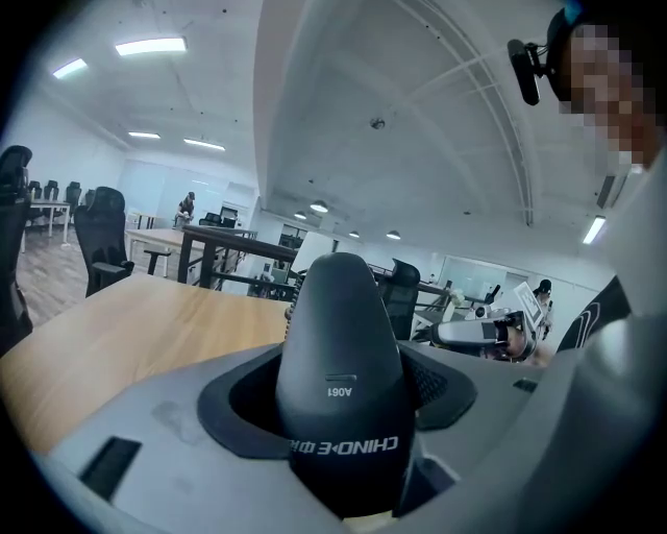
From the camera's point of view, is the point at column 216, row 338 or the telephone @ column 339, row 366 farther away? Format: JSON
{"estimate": "point at column 216, row 338"}
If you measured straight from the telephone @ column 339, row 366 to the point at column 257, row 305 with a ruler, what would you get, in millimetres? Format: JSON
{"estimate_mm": 710}
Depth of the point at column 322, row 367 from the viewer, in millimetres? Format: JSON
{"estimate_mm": 78}
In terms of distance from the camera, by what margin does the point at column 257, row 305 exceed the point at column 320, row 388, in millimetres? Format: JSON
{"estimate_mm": 605}
